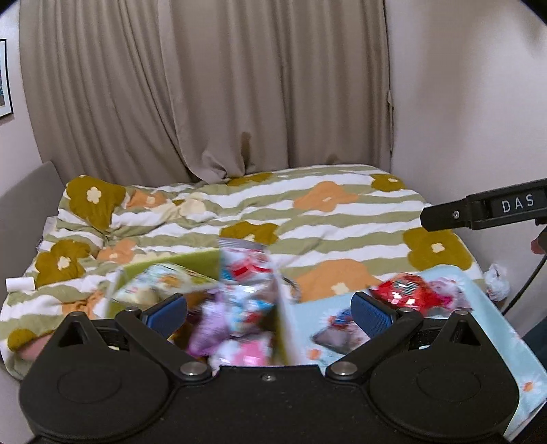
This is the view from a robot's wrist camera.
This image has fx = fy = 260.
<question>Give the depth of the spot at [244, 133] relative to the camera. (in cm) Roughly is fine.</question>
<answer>123 centimetres</answer>
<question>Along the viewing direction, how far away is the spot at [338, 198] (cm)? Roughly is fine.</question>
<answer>106 centimetres</answer>
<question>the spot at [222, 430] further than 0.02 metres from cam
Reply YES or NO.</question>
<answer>YES</answer>
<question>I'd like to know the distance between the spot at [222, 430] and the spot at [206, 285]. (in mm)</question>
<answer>307 millimetres</answer>
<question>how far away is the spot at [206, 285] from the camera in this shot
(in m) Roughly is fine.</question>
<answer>0.34 metres</answer>
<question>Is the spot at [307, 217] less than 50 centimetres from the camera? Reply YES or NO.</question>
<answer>NO</answer>
